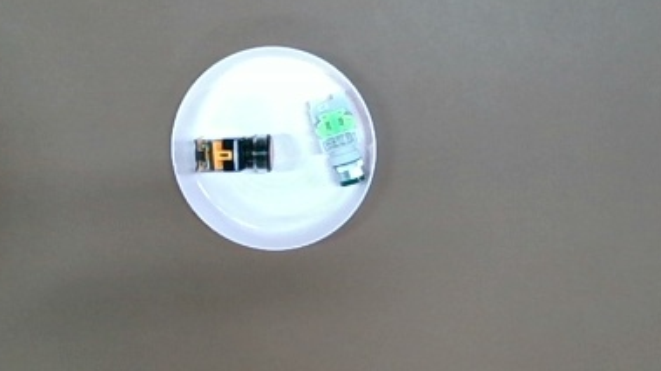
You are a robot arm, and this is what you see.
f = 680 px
Operator: To place the orange switch seen at (x=232, y=155) at the small pale pink plate seen at (x=276, y=222), would a person move it down or up in the picture?
Robot: Down
Operator: Compared with 9 cm, is the small pale pink plate seen at (x=276, y=222) wider?
Robot: Yes
